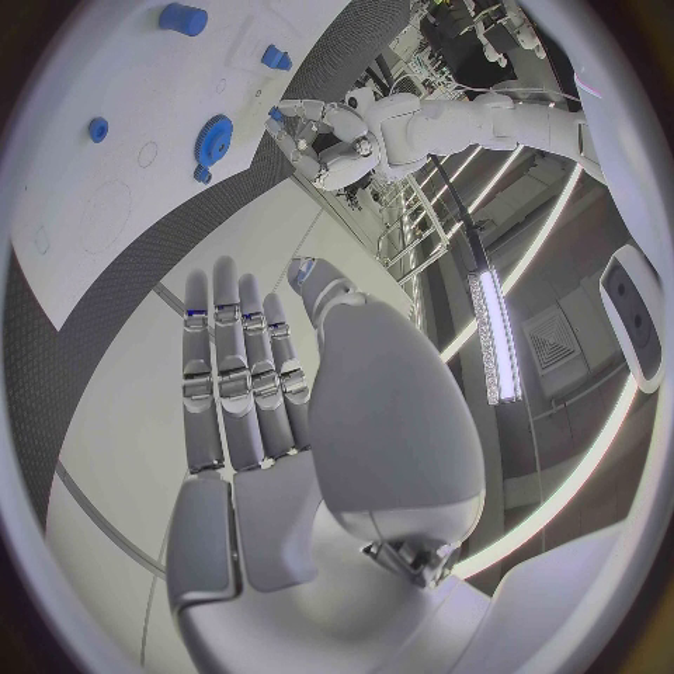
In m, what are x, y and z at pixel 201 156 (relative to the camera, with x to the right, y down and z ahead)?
(-0.150, -0.168, 0.150)

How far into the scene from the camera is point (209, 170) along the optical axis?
201 mm

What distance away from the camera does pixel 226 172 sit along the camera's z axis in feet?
0.800

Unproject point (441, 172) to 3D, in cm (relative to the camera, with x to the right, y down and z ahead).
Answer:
(40.9, -48.6, 52.6)

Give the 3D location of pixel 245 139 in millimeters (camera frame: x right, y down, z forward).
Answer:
(-137, -251, 220)

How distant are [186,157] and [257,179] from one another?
0.901ft

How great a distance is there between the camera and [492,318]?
1.626 feet

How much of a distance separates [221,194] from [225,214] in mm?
79

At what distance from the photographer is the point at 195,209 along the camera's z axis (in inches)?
9.24

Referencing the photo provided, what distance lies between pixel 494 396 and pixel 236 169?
2.662 feet

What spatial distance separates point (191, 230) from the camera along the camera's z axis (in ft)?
0.855

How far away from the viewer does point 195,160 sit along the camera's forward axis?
0.525ft

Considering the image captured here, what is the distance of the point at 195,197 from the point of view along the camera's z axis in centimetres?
21.3

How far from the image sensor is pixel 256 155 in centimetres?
28.9

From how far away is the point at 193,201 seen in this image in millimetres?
213
